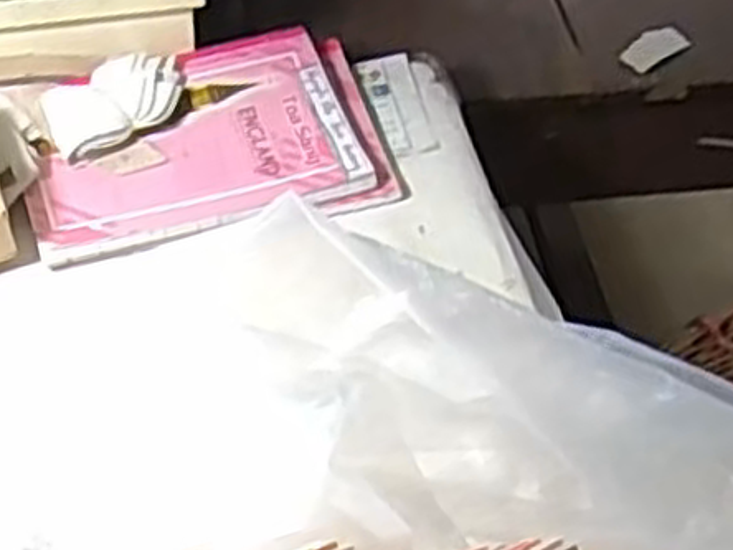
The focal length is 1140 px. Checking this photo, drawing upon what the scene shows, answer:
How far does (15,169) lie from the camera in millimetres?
814

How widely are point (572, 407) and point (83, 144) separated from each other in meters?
0.637

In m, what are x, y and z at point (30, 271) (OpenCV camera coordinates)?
(-0.242, -0.003, 0.801)

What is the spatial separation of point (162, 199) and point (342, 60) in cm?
21.3

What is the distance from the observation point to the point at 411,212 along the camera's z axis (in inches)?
34.53

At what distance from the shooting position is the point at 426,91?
961 mm

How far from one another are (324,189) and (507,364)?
1.906 ft

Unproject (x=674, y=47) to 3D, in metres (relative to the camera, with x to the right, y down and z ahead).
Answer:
(0.272, -0.204, 1.106)

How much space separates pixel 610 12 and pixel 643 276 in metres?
0.931

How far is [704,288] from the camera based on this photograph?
6.515ft

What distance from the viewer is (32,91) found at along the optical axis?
34.05 inches

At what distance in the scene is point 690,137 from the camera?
3.749 ft

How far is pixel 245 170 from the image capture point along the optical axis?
85.3 centimetres

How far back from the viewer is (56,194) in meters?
0.823

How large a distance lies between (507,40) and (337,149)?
11.86 inches

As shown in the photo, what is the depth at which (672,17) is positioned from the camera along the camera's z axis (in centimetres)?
112.8

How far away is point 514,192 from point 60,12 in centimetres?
46.6

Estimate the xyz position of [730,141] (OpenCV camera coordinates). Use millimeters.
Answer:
(339, -124, 1162)
